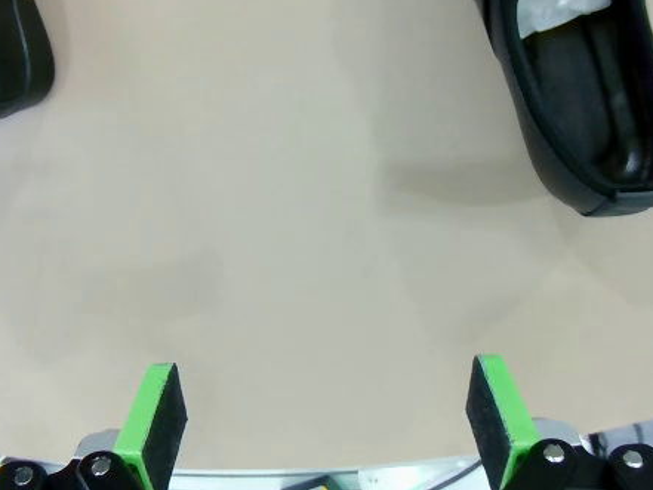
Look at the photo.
shallower of the edge shoe at 569,45 and point 227,353: edge shoe at 569,45
measured depth of point 447,401 (cm): 34.5
point 527,92 depth estimate (cm): 19.8
farther of point 538,67 and point 385,203: point 385,203
point 407,46 camera depth (cm): 27.7
point 647,163 distance from viewpoint (cm): 20.6
distance point 527,92 to the edge shoe at 569,45 (cm): 6.0
